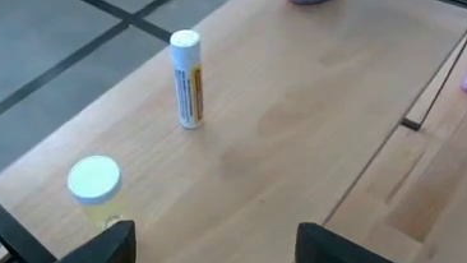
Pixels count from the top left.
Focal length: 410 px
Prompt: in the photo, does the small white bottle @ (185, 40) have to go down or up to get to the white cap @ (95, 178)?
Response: down

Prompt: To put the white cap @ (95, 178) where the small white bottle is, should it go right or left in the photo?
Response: right

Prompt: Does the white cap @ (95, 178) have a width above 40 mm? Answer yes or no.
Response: no

